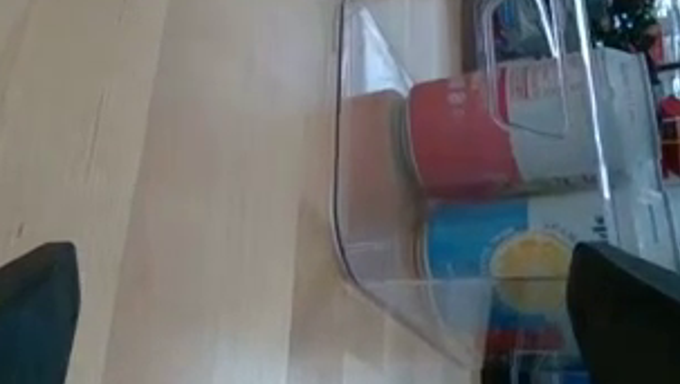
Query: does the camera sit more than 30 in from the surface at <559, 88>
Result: no
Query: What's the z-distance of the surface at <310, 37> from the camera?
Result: 31.1 cm
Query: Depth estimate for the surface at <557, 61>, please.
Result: 37.8 cm
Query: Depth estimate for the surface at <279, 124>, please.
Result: 27.0 cm
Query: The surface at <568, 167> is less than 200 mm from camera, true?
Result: no
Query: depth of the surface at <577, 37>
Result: 37.2 cm
